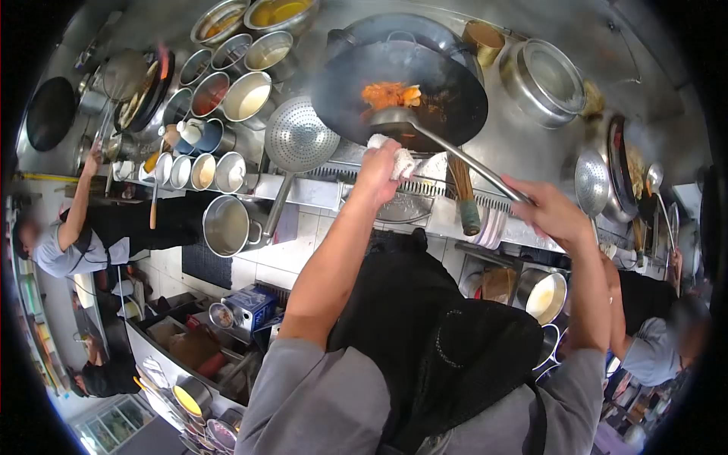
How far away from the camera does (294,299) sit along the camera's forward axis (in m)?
0.32

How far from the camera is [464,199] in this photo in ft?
1.95

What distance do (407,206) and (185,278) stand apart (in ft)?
6.82

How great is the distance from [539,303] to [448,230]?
1.329 ft

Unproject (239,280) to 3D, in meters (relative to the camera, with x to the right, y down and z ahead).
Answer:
(-0.924, 0.407, 1.541)

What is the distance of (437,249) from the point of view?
1.41 m

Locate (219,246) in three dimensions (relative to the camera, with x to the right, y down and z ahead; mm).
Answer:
(-671, 94, 934)

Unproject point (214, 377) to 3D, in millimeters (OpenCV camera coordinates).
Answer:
(-684, 694, 733)

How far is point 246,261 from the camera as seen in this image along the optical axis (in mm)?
1539

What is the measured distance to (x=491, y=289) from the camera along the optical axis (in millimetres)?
918

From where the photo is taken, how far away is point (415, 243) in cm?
138.0

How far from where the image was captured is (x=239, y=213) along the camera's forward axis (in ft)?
3.32

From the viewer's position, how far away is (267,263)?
153.9cm

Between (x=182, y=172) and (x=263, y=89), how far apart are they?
1.351 ft

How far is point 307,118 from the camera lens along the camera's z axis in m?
0.67

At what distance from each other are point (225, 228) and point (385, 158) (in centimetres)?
93.3
